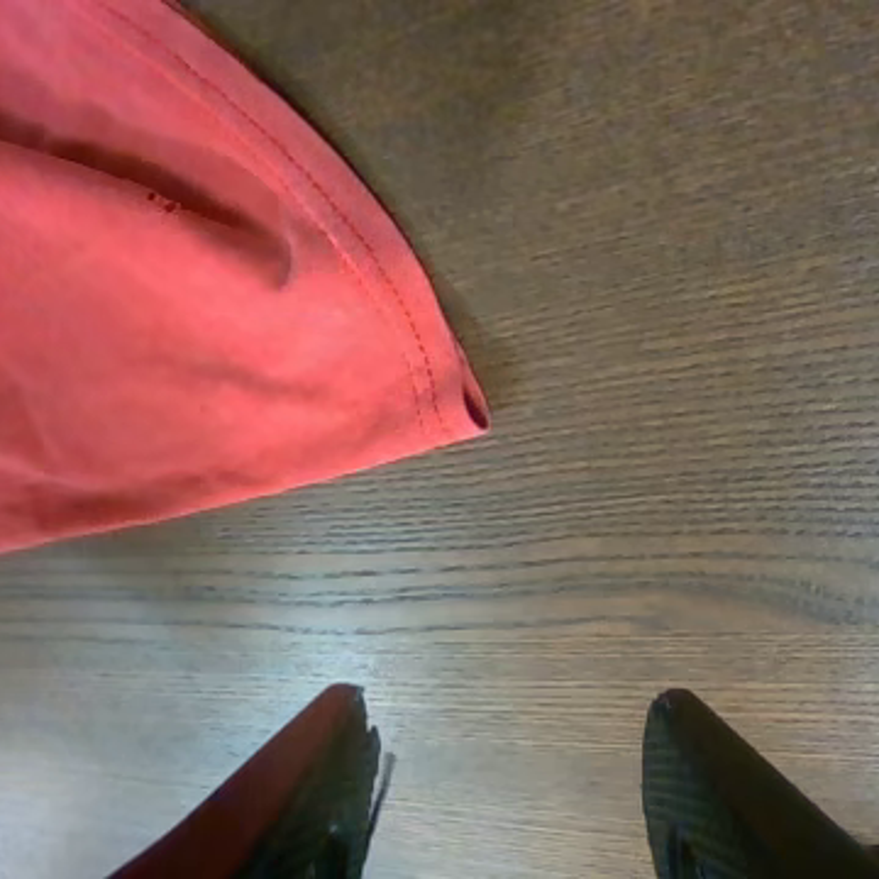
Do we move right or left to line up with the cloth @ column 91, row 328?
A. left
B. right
A. left
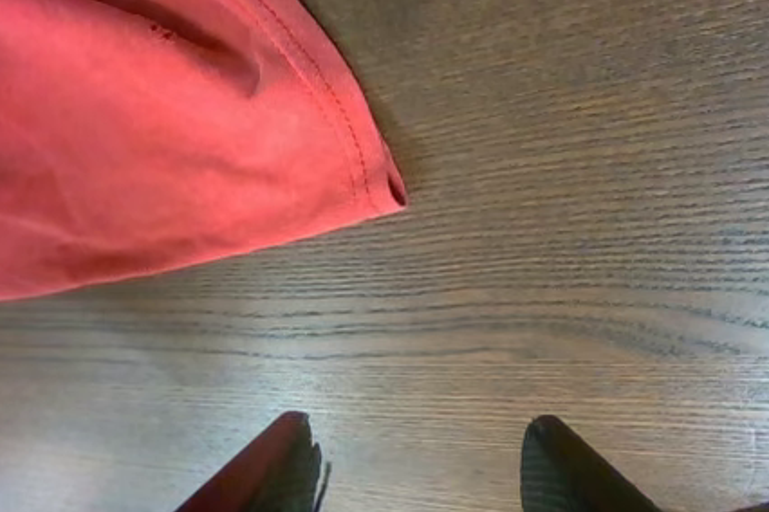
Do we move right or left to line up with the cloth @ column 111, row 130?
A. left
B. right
A. left
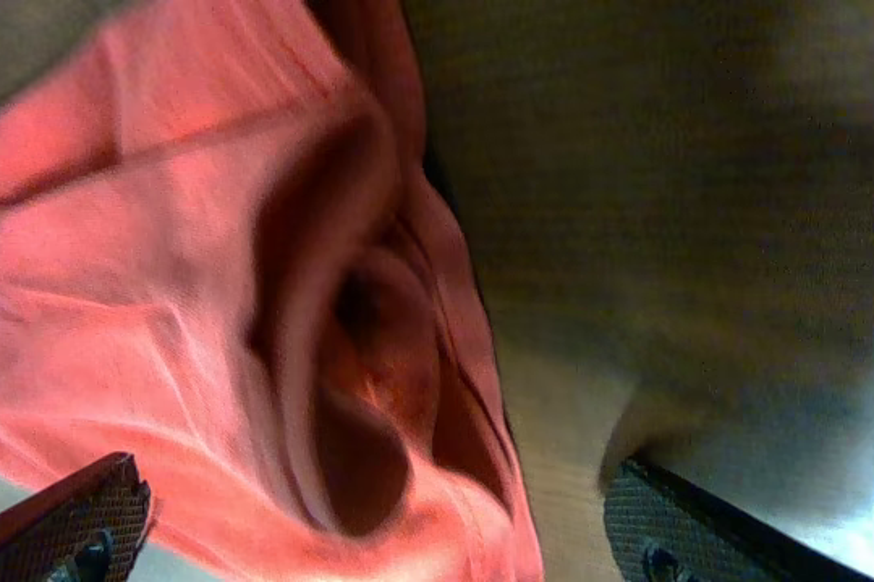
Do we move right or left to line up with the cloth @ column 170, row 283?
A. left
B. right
A. left
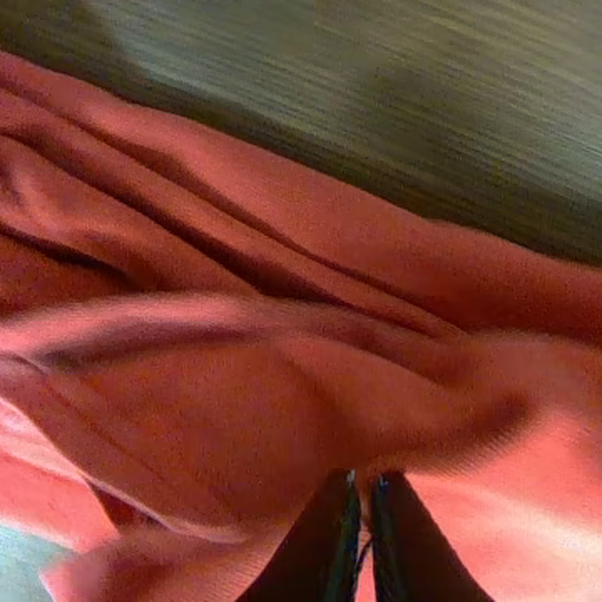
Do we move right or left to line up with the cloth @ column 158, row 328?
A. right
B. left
B. left
